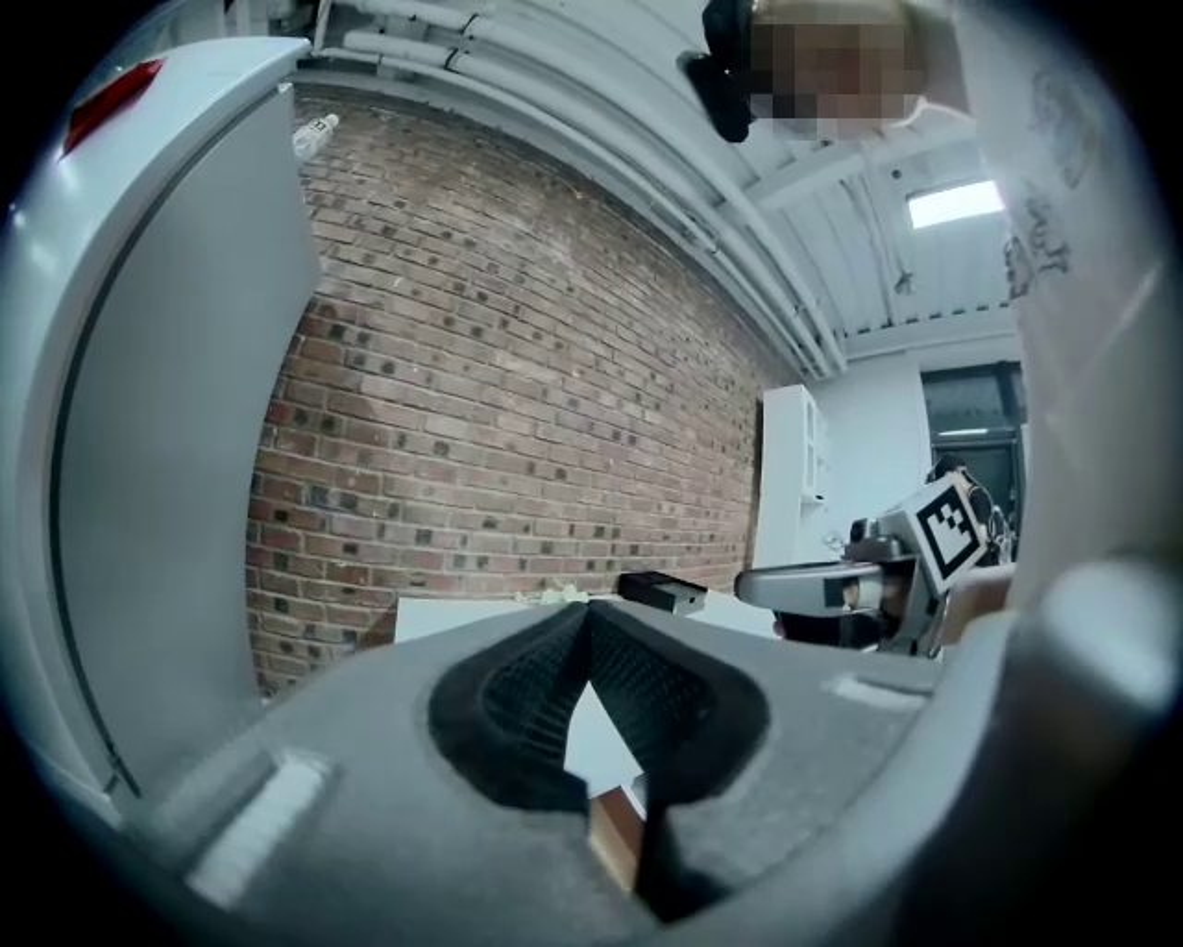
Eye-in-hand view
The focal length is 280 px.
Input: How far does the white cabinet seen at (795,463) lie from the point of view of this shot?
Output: About 56.4 inches.
